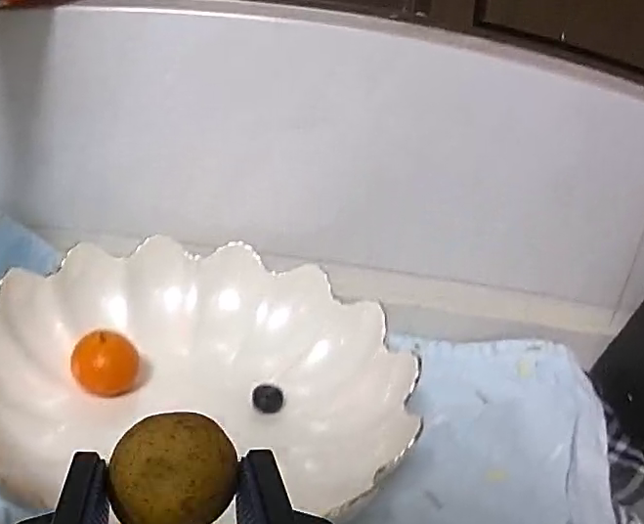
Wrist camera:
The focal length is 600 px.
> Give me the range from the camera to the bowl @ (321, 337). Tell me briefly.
Seen from the camera, the bowl @ (321, 337) lies at a depth of 0.427 meters.
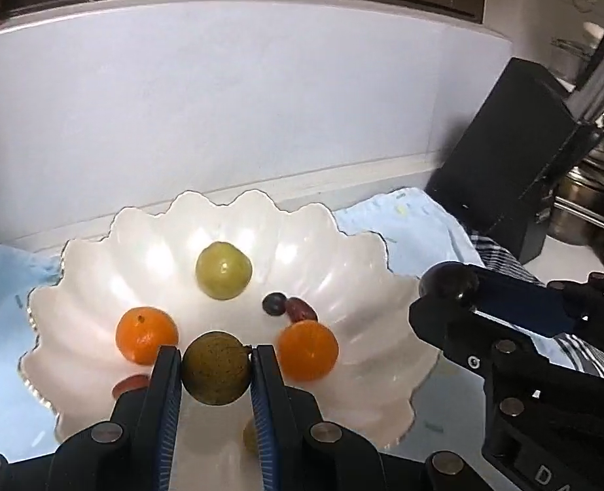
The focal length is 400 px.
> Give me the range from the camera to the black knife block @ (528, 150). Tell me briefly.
Seen from the camera, the black knife block @ (528, 150) lies at a depth of 0.388 meters.
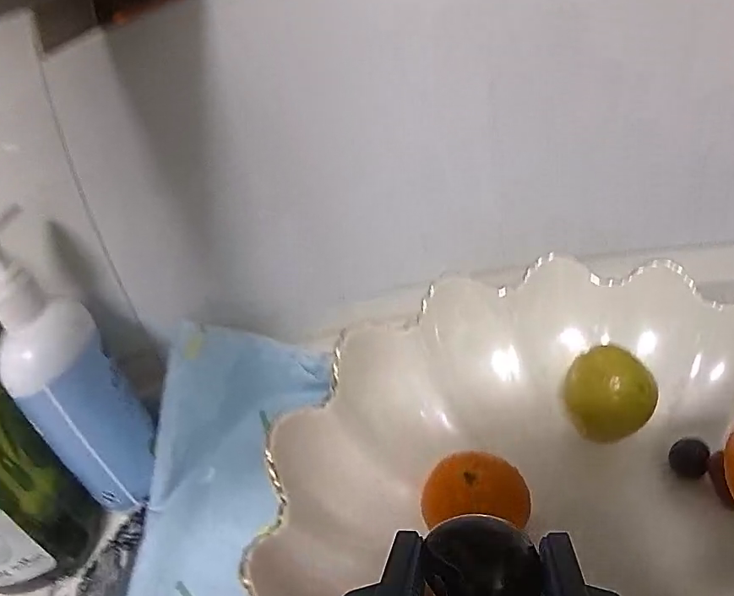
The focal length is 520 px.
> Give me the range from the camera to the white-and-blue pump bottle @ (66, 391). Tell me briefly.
Seen from the camera, the white-and-blue pump bottle @ (66, 391) lies at a depth of 0.223 meters.
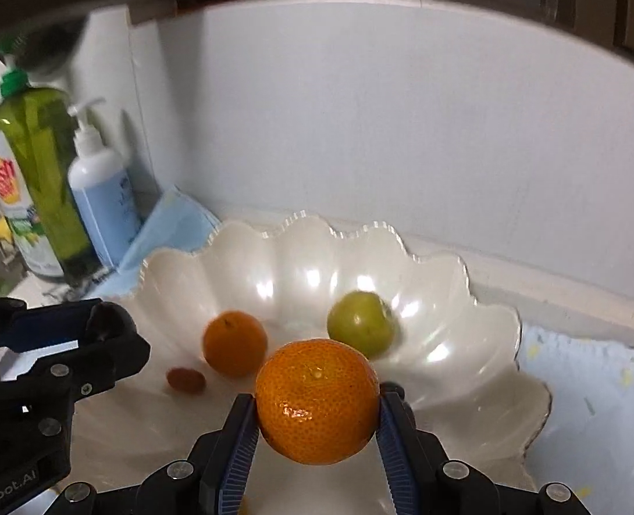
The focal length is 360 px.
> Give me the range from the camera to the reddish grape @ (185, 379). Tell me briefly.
Seen from the camera, the reddish grape @ (185, 379) lies at a depth of 0.224 meters.
